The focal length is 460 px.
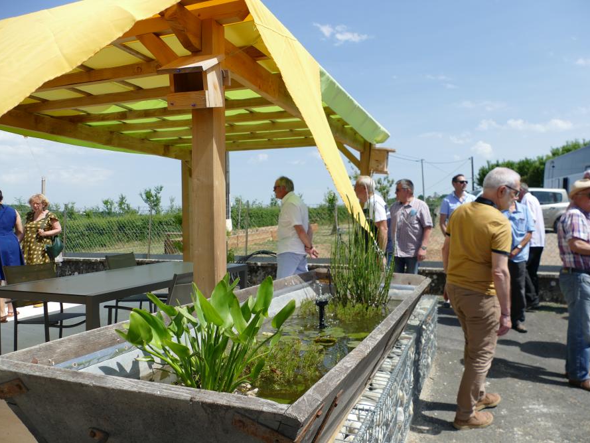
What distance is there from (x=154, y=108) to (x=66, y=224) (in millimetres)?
7655

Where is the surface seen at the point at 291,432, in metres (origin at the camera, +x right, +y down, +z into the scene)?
(-0.01, 0.48, 1.04)

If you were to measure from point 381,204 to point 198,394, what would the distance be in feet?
10.5

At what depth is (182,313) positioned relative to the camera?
1362 millimetres

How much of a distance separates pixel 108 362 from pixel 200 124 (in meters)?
1.43

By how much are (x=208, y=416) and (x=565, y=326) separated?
5162 mm

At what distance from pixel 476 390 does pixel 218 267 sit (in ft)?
5.80

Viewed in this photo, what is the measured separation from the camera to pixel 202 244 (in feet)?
8.52

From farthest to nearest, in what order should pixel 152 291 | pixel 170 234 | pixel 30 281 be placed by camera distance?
pixel 170 234
pixel 152 291
pixel 30 281

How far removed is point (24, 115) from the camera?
470cm

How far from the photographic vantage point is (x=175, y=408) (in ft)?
3.76

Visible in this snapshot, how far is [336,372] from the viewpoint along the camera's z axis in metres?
1.36

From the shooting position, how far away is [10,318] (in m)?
5.42

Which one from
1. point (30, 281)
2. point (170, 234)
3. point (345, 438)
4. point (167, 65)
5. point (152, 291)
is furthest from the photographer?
point (170, 234)

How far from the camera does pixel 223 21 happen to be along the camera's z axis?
106 inches

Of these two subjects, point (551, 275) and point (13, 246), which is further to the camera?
point (551, 275)

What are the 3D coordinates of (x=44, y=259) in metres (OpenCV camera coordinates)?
(-3.02, 0.46, 5.60)

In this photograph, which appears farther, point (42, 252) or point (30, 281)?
point (42, 252)

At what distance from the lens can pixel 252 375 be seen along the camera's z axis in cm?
145

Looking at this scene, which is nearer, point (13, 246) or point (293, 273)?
point (293, 273)

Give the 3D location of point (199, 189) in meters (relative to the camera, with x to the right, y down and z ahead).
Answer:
(-0.53, -0.18, 2.57)

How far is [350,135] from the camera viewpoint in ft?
20.4

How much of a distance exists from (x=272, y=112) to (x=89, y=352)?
3696mm
